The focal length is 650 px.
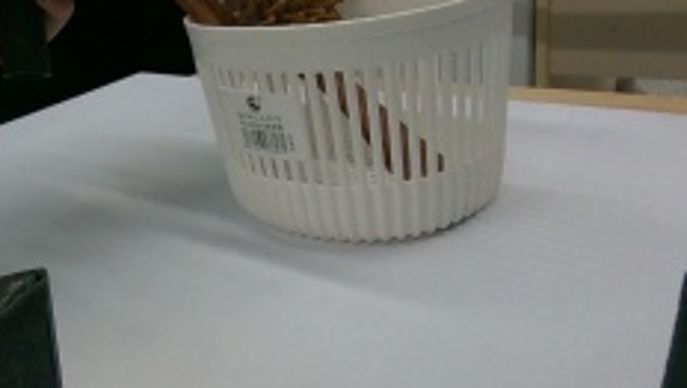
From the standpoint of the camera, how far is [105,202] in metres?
0.385

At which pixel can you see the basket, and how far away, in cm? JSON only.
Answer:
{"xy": [371, 146], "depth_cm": 27.9}

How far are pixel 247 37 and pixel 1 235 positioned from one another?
20.1 centimetres

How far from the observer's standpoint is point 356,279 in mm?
276

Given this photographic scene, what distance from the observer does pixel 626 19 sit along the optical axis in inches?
54.51

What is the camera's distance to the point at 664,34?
1.358m

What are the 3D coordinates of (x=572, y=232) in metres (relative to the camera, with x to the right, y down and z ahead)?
(0.101, 0.018, 0.293)

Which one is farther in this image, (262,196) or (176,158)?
(176,158)

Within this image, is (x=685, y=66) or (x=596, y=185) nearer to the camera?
(x=596, y=185)

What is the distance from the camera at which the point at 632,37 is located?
1396 mm

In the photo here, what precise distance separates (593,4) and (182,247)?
1.310 metres

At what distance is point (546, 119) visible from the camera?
42.8 cm

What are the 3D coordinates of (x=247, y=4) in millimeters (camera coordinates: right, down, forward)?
(-48, -92, 321)

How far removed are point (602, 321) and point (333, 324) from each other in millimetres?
97

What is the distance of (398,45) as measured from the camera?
0.259 m

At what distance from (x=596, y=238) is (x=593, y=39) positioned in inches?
50.27

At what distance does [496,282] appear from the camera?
262mm

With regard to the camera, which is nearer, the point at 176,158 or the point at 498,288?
the point at 498,288
